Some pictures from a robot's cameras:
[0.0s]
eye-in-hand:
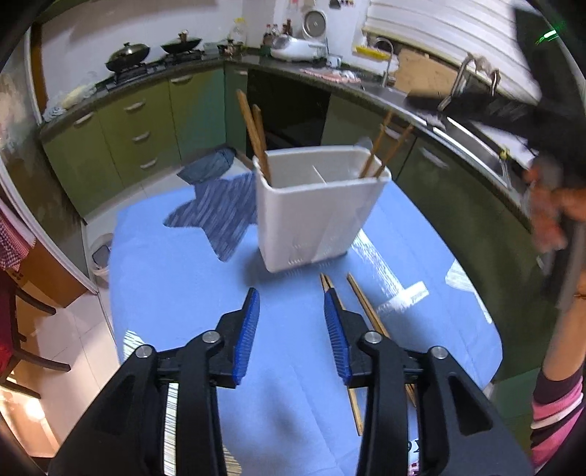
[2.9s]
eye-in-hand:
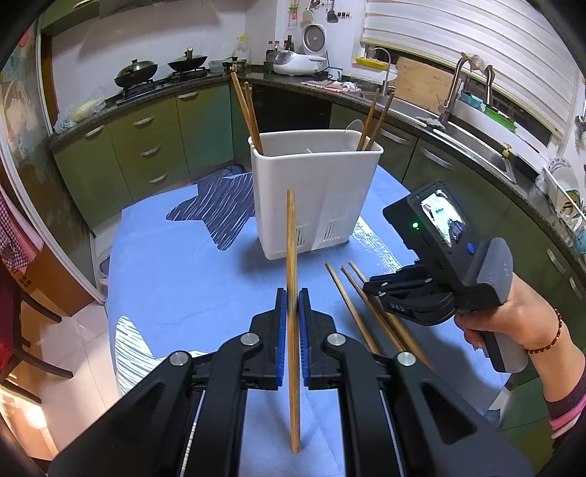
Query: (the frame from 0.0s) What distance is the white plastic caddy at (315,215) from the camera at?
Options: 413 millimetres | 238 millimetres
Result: 238 millimetres
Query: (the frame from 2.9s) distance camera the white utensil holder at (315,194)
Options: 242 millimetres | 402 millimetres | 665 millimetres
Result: 242 millimetres
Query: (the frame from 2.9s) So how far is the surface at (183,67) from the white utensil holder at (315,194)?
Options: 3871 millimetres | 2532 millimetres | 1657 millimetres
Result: 1657 millimetres
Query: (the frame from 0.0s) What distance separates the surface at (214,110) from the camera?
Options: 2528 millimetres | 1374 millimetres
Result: 1374 millimetres
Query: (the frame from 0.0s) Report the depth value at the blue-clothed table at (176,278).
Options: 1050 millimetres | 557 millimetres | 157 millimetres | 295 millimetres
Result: 295 millimetres
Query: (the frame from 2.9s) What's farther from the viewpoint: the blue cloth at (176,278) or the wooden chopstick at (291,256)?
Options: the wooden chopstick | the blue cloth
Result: the blue cloth
